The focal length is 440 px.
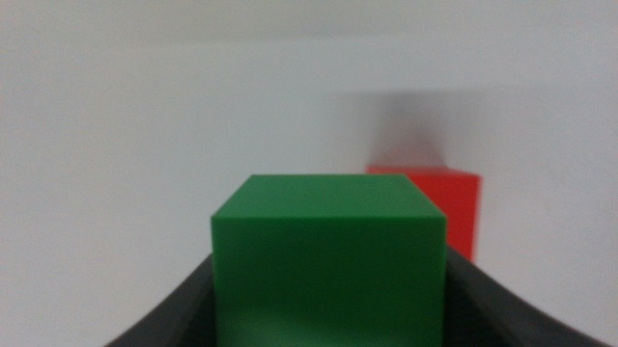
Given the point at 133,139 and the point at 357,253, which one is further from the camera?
the point at 133,139

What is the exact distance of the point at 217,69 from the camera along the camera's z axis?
252 mm

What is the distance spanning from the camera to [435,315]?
101mm

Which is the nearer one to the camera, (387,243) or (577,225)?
(387,243)

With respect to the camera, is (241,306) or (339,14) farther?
(339,14)

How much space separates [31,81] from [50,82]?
0.037 feet

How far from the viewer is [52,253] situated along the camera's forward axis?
0.260 metres

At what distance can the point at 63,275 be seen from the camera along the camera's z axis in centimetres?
26.2

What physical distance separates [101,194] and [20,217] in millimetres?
50

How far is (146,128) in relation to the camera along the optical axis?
25.4cm

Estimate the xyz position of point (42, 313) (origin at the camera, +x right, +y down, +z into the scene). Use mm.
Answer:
(-163, 83, 264)

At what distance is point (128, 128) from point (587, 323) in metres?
0.299

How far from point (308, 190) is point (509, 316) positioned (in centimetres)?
6.9

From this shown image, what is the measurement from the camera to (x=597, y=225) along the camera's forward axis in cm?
26.2

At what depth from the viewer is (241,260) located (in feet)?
0.327

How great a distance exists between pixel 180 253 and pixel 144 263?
22 mm

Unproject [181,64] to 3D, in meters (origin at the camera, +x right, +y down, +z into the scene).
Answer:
(-0.076, -0.064, 0.252)

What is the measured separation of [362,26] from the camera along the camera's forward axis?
0.253 meters

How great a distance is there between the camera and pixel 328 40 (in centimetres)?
25.3

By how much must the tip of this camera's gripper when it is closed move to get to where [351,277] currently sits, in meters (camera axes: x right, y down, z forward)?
(0.005, -0.005, -0.017)

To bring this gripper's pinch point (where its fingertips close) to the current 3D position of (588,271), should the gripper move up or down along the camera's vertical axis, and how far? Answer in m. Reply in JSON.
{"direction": "down", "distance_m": 0.029}

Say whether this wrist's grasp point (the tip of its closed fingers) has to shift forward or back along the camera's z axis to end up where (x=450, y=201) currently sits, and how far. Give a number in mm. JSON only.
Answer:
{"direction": "forward", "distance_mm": 93}

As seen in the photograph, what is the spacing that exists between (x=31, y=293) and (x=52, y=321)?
0.021 m

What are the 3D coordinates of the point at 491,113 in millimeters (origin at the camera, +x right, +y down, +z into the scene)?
(103, -37, 256)

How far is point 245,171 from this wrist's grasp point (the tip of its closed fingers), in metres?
0.149
